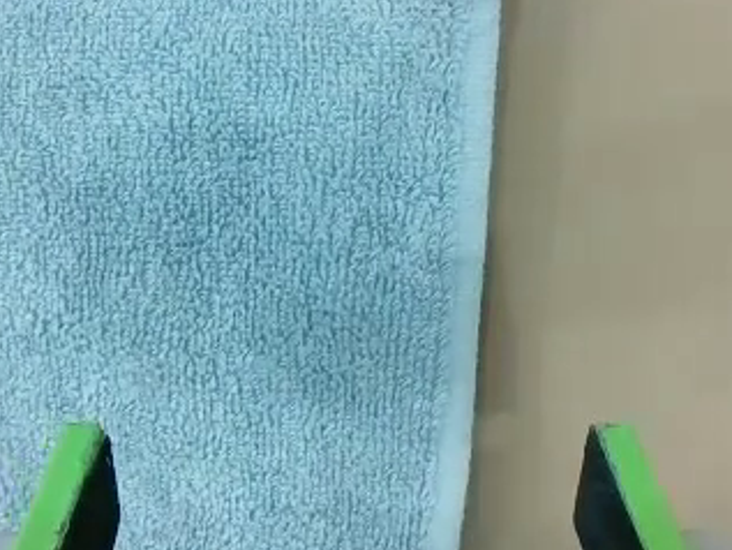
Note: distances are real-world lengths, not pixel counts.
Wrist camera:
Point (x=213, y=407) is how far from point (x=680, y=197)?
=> about 10.5 cm
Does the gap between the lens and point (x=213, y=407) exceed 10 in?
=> no
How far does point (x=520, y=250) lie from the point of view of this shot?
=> about 16.2 cm
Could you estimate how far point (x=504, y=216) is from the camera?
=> about 16.1 cm
